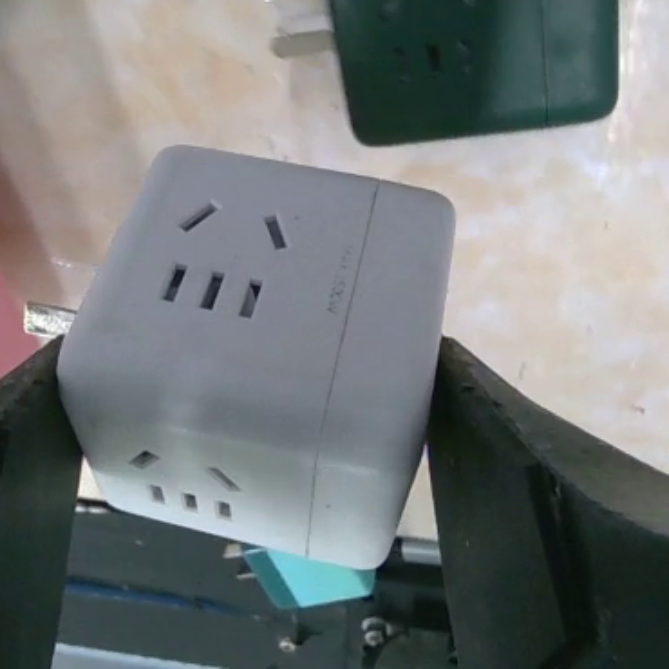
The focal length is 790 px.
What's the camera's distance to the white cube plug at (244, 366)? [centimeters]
11.6 cm
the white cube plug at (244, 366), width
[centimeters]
5.5 cm
